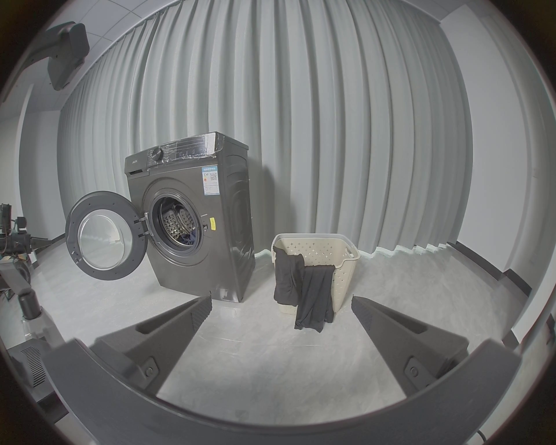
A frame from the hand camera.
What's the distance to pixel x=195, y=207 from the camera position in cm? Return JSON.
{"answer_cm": 59.2}
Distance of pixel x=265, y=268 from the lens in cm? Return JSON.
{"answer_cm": 109.3}
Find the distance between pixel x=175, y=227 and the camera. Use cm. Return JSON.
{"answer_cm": 85.8}
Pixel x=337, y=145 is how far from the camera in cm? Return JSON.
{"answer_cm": 92.3}
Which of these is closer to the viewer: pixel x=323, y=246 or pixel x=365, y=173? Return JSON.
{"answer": "pixel x=323, y=246"}
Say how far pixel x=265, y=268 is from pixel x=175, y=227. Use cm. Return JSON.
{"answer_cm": 69.1}
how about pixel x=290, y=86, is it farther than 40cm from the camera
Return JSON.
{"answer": true}
